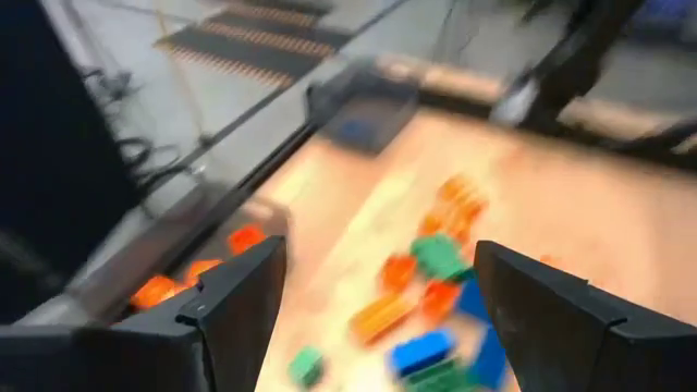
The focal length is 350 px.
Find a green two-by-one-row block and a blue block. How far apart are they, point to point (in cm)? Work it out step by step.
Green two-by-one-row block: at (443, 266), depth ≈ 41.1 cm
Blue block: at (417, 354), depth ≈ 34.3 cm
Difference in the image plane ≈ 8.5 cm
Depth difference = 41.1 − 34.3 = 6.8 cm
Straight-line distance = √(difference in the image plane² + depth difference²) = √(8.5² + 6.8²) = 10.9 cm
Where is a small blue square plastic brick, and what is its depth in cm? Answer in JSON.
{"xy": [471, 303], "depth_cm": 39.1}
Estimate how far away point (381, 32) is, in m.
3.057
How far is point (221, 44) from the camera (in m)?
2.943
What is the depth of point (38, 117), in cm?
112.0
